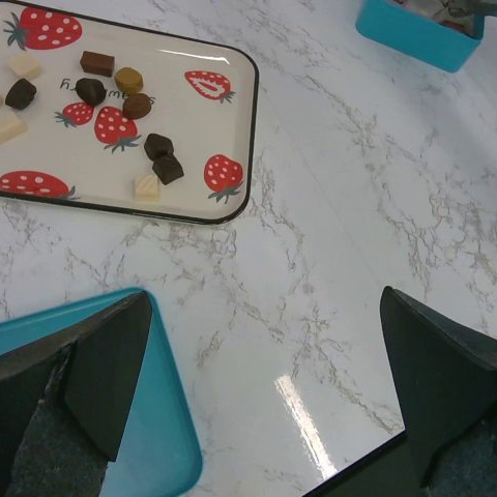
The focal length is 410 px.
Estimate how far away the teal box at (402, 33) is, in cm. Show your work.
Actual span ~ 18.2 cm
Endpoints: (356, 25), (477, 46)
Span in pixels = sqrt((477 - 356)**2 + (46 - 25)**2) = 123 px
Distance from the camera = focal length * actual span / span in pixels = 410 * 18.2 / 123 = 60.7 cm
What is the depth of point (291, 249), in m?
0.45
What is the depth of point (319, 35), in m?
0.60
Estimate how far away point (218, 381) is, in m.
0.38
